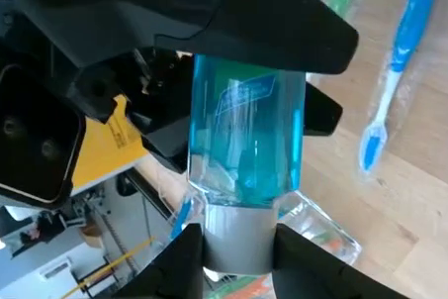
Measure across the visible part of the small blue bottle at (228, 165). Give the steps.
True span ≈ 3.2 cm
Endpoints: (189, 163), (299, 169)
Apparent span = √((299 − 189)² + (169 − 163)²) = 110 px
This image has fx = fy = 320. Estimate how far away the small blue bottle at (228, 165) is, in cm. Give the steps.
Distance from the camera = focal length × true span / apparent span = 320 × 3.2 / 110 = 9.3 cm
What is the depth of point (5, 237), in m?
4.074
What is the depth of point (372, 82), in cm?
18.9
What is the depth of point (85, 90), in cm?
12.8
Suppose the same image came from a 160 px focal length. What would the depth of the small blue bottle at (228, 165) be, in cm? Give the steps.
Distance from the camera = focal length × true span / apparent span = 160 × 3.2 / 110 = 4.7 cm
